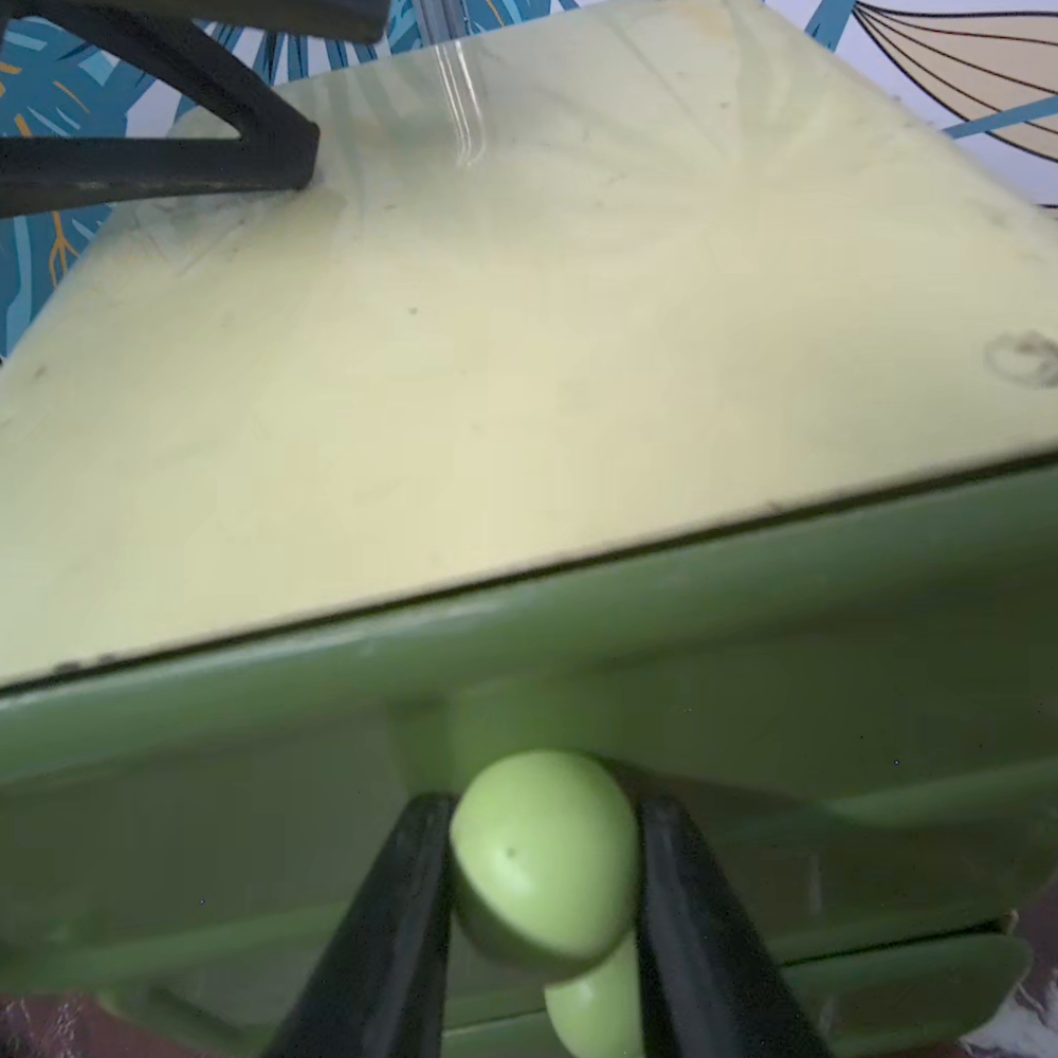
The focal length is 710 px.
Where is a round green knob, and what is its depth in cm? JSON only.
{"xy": [545, 833], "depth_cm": 8.1}
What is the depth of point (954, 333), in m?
0.087
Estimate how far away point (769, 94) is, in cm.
14.7
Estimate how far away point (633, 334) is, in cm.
9.9
